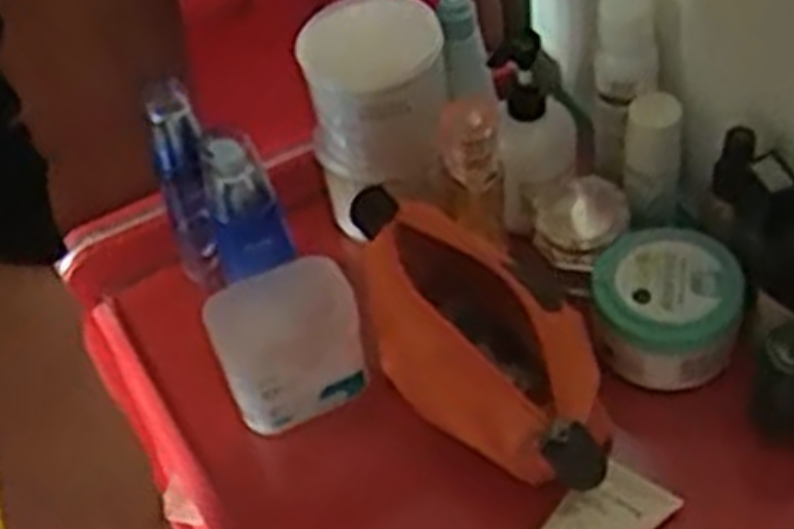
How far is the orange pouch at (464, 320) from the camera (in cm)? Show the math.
Edge pixels: (360, 191), (598, 484)
Physical size ≈ 23.1 cm
Size in pixels = √((598 − 360)² + (484 − 191)²) = 377 px
Focal length ≈ 1240 px
Depth = focal length × physical size ÷ size in pixels = 1240 × 23.1 ÷ 377 = 76.0 cm
